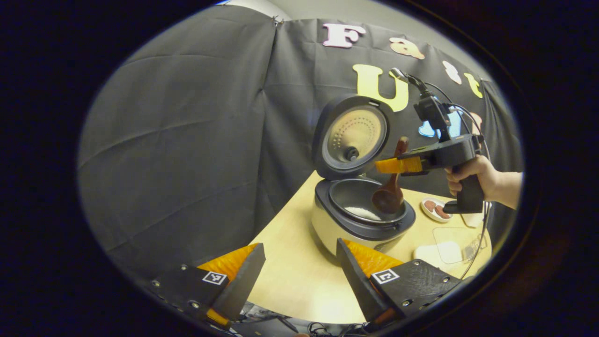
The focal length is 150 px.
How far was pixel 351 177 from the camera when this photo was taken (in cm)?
45.7

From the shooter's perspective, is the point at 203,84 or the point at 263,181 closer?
the point at 203,84

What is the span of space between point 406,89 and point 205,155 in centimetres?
114.6

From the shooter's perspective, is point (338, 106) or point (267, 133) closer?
point (338, 106)

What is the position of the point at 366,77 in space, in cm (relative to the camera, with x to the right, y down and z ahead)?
(38.3, -63.3, 63.4)

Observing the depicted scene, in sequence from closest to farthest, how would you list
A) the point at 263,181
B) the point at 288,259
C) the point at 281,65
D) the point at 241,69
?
1. the point at 288,259
2. the point at 241,69
3. the point at 281,65
4. the point at 263,181

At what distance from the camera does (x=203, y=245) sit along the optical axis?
601mm

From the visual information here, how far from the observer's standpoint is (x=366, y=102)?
0.950 ft

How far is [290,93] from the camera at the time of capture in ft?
2.52

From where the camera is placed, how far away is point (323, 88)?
0.73 meters

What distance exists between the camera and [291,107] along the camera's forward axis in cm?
80.6

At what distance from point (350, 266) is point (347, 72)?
97.3 centimetres

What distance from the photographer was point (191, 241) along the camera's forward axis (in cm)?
53.6

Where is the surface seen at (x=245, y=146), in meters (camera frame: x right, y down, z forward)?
(-0.299, -0.168, 0.776)

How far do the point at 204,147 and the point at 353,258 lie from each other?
0.70 meters

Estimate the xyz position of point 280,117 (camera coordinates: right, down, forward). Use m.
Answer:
(-0.121, -0.386, 0.840)

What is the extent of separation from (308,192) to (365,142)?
36.2 centimetres

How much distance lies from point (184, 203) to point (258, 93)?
30.75 inches

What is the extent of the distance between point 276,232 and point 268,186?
26.01 inches

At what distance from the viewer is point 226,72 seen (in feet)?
1.67

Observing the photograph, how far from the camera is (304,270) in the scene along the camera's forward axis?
29.5 cm

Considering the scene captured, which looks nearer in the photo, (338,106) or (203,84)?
(338,106)

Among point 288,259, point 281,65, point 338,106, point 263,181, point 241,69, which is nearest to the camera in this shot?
point 338,106
